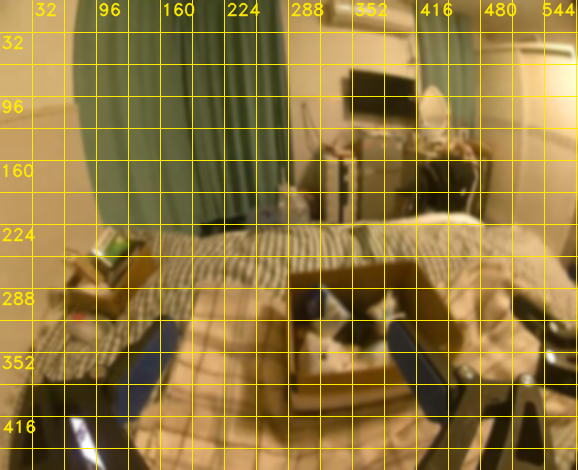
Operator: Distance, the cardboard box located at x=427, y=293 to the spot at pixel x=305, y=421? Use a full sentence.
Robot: Measured point to point, the cardboard box located at x=427, y=293 and the spot at pixel x=305, y=421 are 253 millimeters apart.
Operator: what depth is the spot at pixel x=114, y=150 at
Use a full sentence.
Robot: From the lens, the spot at pixel x=114, y=150 is about 897 millimeters away.
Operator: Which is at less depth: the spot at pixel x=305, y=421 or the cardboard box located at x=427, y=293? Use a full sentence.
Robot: When the spot at pixel x=305, y=421 and the cardboard box located at x=427, y=293 are compared by distance to the camera, the closer is the spot at pixel x=305, y=421.
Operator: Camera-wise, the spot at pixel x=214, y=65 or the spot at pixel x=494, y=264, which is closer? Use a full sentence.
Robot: Comparing the spot at pixel x=214, y=65 and the spot at pixel x=494, y=264, the smaller distance from the camera belongs to the spot at pixel x=494, y=264.
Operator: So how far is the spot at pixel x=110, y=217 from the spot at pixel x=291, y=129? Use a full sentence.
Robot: A straight line from the spot at pixel x=110, y=217 to the spot at pixel x=291, y=129 would be 1806 millimeters long.
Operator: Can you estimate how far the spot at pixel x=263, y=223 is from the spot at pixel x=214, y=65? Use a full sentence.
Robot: The vector from the spot at pixel x=214, y=65 to the spot at pixel x=263, y=223 has a length of 1568 millimeters.
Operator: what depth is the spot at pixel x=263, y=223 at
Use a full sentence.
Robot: The camera is separated from the spot at pixel x=263, y=223 by 2022 millimeters.
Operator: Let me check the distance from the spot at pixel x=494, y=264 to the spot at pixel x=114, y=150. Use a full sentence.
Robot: In the real scene, the spot at pixel x=494, y=264 and the spot at pixel x=114, y=150 are separated by 1379 millimeters, point to point.
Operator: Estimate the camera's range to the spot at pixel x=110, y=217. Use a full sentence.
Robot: The camera sees the spot at pixel x=110, y=217 at a depth of 878 millimeters.
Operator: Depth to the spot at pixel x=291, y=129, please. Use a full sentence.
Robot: The camera sees the spot at pixel x=291, y=129 at a depth of 2233 millimeters.
